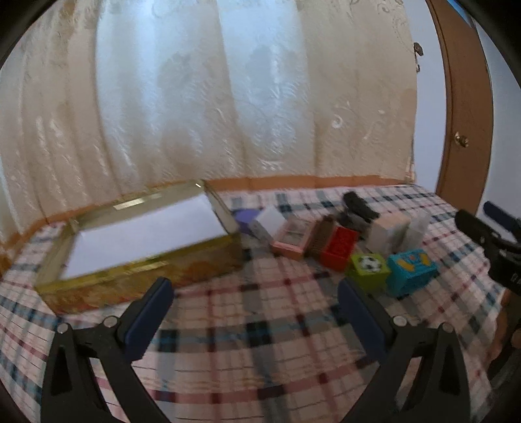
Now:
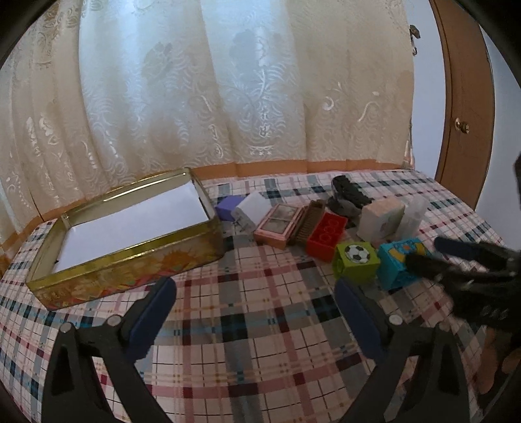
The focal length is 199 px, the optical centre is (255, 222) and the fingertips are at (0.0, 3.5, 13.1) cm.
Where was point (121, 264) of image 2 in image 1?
[141, 272]
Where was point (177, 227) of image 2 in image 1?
[196, 238]
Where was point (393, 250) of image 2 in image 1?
[400, 260]
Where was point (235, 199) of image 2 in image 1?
[251, 212]
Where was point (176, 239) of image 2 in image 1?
[197, 250]
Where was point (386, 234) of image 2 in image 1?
[392, 246]
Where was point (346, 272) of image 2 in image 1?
[359, 280]
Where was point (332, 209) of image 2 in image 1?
[342, 223]
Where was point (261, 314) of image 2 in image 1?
[283, 320]
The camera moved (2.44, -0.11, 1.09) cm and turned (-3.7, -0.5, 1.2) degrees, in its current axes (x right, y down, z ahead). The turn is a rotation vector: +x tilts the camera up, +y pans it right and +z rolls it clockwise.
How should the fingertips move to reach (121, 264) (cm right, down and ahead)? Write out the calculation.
In image 1: (141, 272)
Lens distortion: too large to triangulate
Depth by eye ≈ 16.5 cm
Right of the camera ≈ -13.5 cm
Down from the camera ≈ 4.2 cm
From the fingertips = (right, down, depth) - fingertips = (-13.5, 4.2, 16.5) - (0.0, 3.5, 13.1) = (-13.5, 0.7, 3.4) cm
Would closing now pinch that exact spot? no
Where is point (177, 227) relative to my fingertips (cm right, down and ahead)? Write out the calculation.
In image 1: (196, 238)
Lens distortion: too large to triangulate
Depth by eye ≈ 26.7 cm
Right of the camera ≈ -10.9 cm
Down from the camera ≈ 0.7 cm
From the fingertips = (right, down, depth) - fingertips = (-10.9, 0.7, 26.7) - (0.0, 3.5, 13.1) = (-10.9, -2.8, 13.6) cm
Would closing now pinch that exact spot? no
